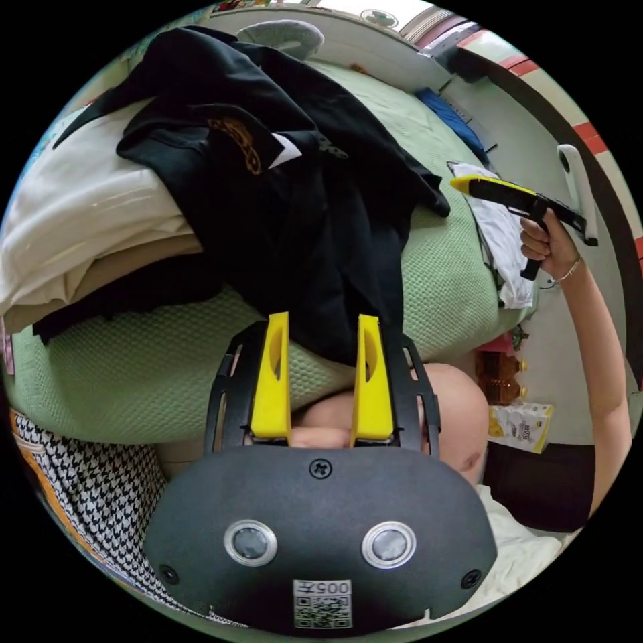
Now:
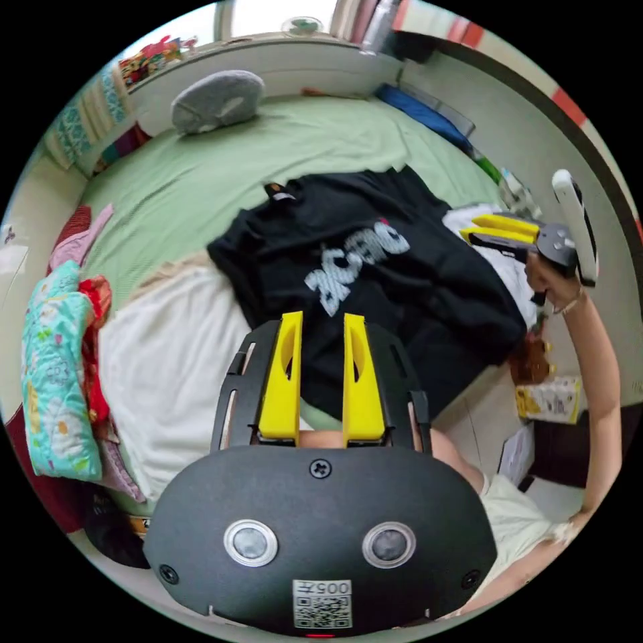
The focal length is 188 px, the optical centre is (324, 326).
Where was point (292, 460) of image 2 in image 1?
on the gripper
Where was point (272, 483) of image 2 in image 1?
on the gripper
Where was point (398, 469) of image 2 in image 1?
on the gripper
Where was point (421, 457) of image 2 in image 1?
on the gripper
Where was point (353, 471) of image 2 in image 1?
on the gripper
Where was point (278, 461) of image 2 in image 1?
on the gripper
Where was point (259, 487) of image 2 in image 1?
on the gripper
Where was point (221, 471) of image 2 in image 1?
on the gripper
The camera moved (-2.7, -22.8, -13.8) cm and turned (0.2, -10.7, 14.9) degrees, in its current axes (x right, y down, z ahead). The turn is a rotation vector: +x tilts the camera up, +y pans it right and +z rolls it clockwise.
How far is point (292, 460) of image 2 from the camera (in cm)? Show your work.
Match in image 1: it moves with the camera, so can't triangulate
Depth by eye ≈ 4.8 cm
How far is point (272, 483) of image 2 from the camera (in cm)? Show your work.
Match in image 1: it moves with the camera, so can't triangulate
Depth by eye ≈ 4.2 cm
